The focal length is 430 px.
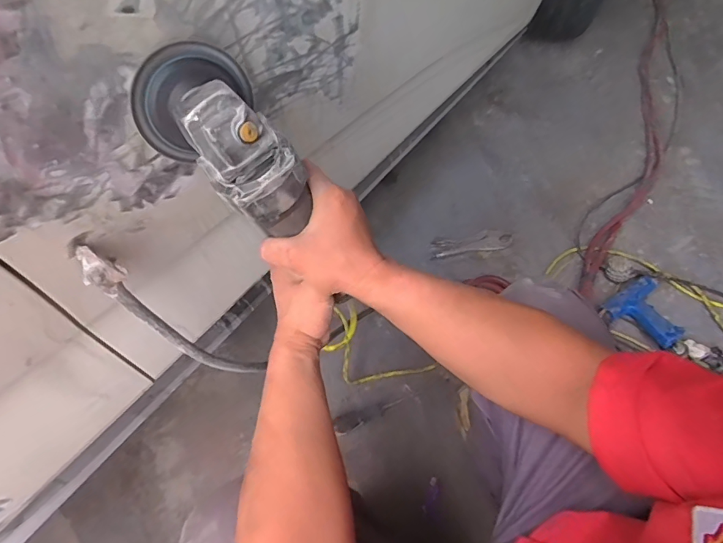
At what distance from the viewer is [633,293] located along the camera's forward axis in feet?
3.08

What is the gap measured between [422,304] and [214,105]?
0.23 metres

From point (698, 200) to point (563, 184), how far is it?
0.39 m

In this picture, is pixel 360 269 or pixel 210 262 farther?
pixel 210 262

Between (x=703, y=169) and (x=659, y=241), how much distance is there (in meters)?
0.29

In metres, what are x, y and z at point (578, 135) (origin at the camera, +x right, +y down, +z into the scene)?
(0.638, -0.400, 1.220)

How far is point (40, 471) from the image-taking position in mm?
487

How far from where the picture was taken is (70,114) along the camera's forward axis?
30.6 cm

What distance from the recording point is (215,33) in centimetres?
35.6

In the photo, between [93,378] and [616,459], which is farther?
[93,378]

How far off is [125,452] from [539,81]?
61.98 inches

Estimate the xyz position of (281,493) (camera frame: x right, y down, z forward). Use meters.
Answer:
(-0.059, 0.165, 0.326)

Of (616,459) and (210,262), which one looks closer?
(616,459)

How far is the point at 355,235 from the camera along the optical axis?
38.3 cm

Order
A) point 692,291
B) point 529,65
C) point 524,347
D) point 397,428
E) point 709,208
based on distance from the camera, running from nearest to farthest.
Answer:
point 524,347 → point 397,428 → point 692,291 → point 709,208 → point 529,65

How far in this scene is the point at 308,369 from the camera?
414 mm

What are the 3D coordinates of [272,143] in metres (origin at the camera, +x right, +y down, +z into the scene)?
(-0.068, -0.099, 0.338)

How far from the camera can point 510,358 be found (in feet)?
1.20

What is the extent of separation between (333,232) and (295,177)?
5.8 centimetres

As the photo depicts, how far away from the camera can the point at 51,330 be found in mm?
408

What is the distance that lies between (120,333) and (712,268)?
4.065ft

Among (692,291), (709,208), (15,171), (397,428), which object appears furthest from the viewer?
(709,208)

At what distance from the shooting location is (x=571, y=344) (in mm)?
354
